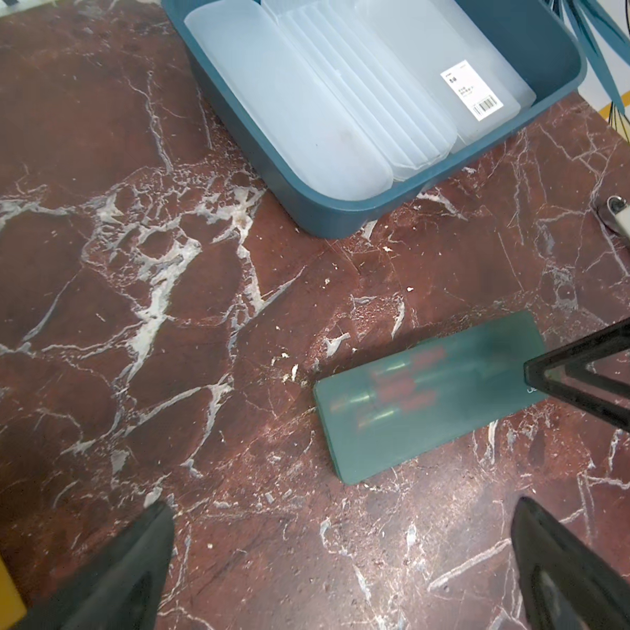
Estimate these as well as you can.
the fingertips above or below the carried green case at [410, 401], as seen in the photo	below
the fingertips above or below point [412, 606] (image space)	above
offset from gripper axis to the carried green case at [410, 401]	5.1 centimetres to the right and 8.4 centimetres down
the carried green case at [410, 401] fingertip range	17.4 centimetres
